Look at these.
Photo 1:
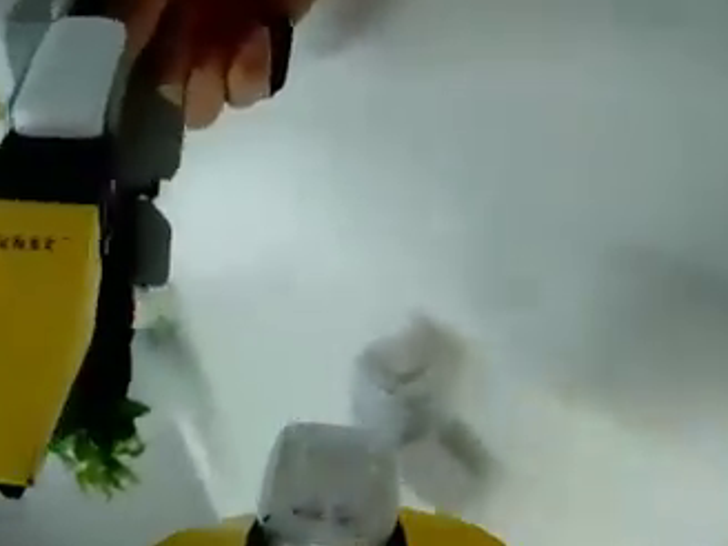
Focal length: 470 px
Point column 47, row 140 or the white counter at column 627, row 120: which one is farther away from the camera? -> the white counter at column 627, row 120
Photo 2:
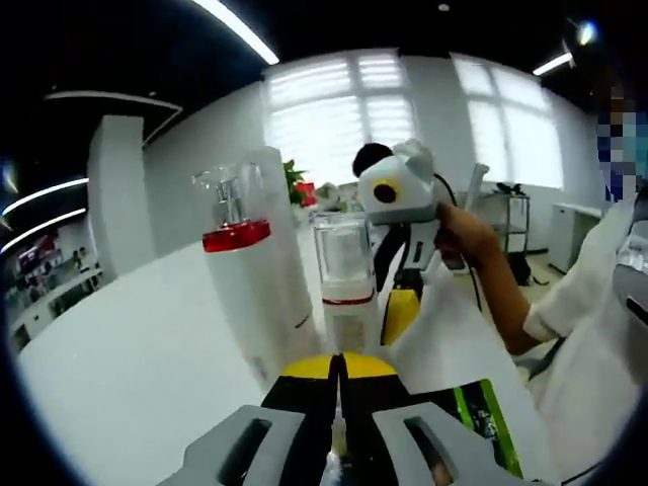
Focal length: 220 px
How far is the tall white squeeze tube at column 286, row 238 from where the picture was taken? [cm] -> 16.4 cm
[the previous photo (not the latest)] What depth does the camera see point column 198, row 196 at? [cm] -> 45.1 cm
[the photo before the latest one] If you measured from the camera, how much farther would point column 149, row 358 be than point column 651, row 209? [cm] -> 70.3 cm
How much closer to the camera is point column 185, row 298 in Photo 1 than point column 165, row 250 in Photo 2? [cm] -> 219.6 cm
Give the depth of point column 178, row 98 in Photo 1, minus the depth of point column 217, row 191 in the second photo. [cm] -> 4.2 cm
